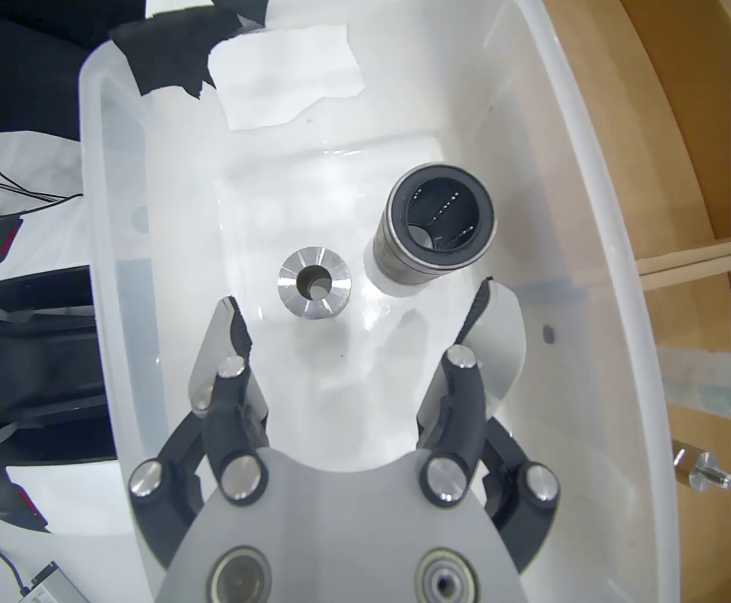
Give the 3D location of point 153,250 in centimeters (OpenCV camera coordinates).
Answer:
(-9.7, -1.9, 12.9)

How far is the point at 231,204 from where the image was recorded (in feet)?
0.635

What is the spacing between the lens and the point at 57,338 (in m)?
0.458

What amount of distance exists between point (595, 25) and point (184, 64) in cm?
33.0

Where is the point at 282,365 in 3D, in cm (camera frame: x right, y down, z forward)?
(-5.1, 5.1, 18.5)

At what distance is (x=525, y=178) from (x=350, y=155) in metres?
0.120

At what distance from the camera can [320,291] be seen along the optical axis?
0.494 feet

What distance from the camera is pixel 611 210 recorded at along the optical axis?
96mm

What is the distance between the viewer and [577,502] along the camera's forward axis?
129 millimetres

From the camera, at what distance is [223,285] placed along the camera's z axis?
0.609ft

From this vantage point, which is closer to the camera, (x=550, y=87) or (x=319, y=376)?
(x=550, y=87)

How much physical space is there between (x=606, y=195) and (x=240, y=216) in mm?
202

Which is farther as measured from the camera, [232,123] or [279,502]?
[232,123]

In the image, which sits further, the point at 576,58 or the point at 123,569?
the point at 123,569

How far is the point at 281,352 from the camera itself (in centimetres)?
18.6

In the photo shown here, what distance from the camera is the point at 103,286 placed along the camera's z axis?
3.74 inches

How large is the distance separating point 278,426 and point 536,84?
233 mm

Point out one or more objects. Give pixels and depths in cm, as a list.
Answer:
- steel collet [315,281]: 15.0 cm
